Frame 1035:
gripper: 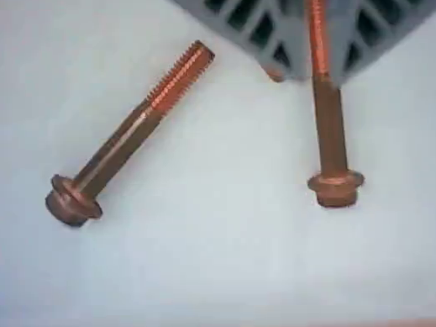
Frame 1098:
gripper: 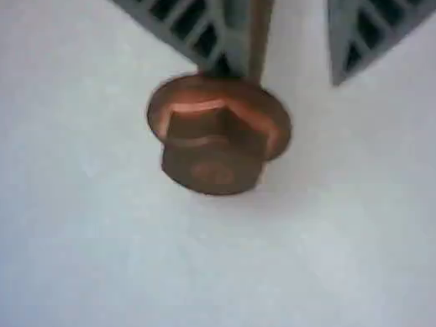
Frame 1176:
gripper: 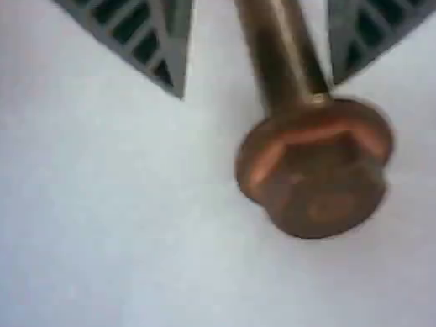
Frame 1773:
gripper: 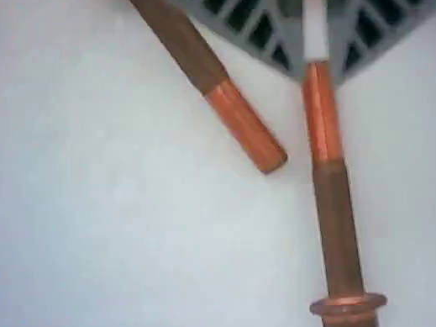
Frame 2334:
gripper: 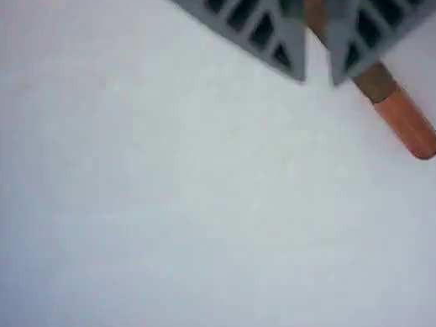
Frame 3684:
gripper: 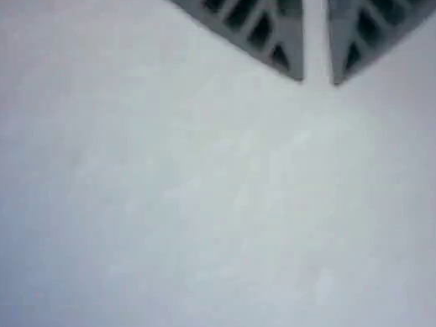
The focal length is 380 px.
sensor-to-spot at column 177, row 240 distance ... 16.6cm
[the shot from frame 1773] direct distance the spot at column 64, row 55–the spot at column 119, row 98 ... 4.0cm
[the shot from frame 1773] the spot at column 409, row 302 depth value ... 22.3cm
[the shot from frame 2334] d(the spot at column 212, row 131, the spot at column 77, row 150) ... 9.0cm
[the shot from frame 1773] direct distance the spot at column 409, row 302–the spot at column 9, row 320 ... 23.1cm
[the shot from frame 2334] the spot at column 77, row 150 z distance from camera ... 24.5cm
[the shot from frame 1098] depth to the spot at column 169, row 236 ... 15.3cm
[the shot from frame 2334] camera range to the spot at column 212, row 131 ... 25.5cm
